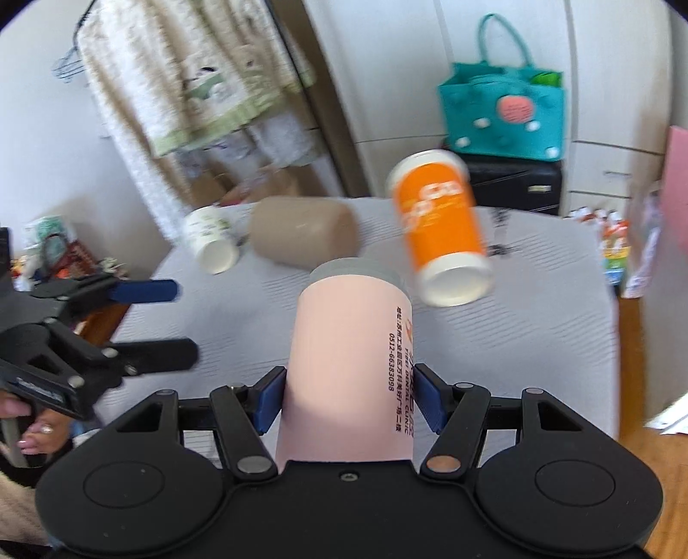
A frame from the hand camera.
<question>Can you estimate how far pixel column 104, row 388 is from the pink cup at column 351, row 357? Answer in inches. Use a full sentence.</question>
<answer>distance from the pink cup at column 351, row 357 to pixel column 104, row 388 is roughly 5 in</answer>
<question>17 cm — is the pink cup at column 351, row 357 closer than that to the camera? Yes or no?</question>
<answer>yes</answer>
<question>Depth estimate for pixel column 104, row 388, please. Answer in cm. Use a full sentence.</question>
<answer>From the viewpoint of this photo, pixel column 104, row 388 is 12 cm away.</answer>
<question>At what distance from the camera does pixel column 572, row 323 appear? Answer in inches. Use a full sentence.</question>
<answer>Pixel column 572, row 323 lies at roughly 9 in from the camera.</answer>
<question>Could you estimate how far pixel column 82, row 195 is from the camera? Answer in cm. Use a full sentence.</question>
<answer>From the viewpoint of this photo, pixel column 82, row 195 is 98 cm away.</answer>
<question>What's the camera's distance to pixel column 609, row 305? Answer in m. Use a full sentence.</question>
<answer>Pixel column 609, row 305 has a depth from the camera of 0.22 m.</answer>
